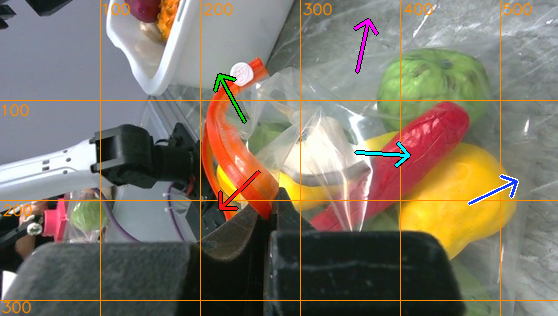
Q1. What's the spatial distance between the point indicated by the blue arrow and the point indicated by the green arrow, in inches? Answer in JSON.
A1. {"estimate_in": 12.2}

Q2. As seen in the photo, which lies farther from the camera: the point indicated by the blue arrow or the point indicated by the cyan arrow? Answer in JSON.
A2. {"estimate": "point indicated by the blue arrow"}

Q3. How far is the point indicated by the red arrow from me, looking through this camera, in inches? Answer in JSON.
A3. {"estimate_in": 17.6}

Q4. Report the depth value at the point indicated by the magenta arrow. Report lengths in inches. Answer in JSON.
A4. {"estimate_in": 11.7}

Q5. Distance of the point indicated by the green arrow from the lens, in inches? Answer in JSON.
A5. {"estimate_in": 13.7}

